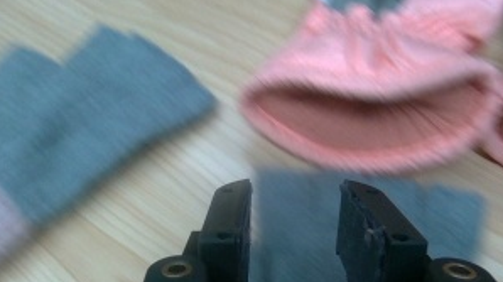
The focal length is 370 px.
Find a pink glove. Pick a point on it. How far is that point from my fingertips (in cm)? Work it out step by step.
Where the fingertips would meet: pixel (288, 216), depth ≈ 11.2 cm
Pink glove: pixel (338, 103), depth ≈ 15.3 cm
Forward = object depth - fingertip depth = 15.3 - 11.2 = 4.1 cm
Right of the fingertips ≈ 2.4 cm
Down from the fingertips ≈ -4.5 cm
Total distance = √(forward² + right² + down²) = √(4.1² + 2.4² + (-4.5)²) = 6.5 cm
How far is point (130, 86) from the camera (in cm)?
18.6
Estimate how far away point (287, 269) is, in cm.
12.8
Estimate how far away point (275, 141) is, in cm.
16.9
